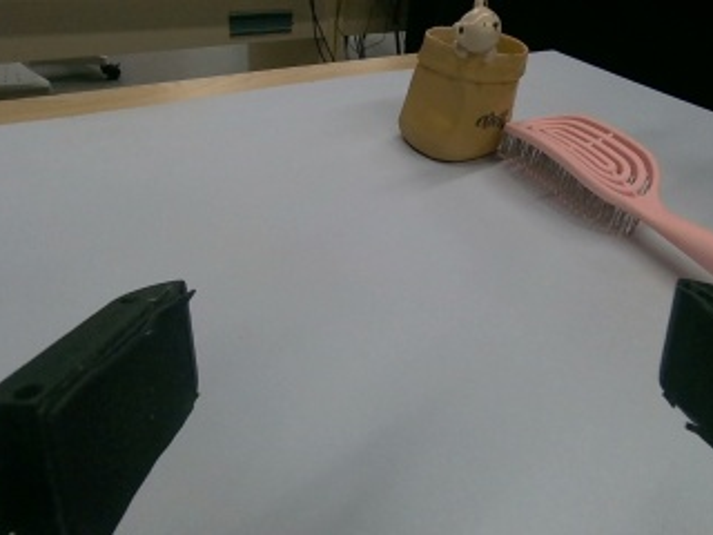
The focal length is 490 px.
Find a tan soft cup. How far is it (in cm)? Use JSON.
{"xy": [464, 88], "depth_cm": 32.2}
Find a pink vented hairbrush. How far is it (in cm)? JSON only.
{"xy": [593, 166], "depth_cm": 31.2}
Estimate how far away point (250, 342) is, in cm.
20.3
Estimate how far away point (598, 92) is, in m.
0.546
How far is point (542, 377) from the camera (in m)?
0.209
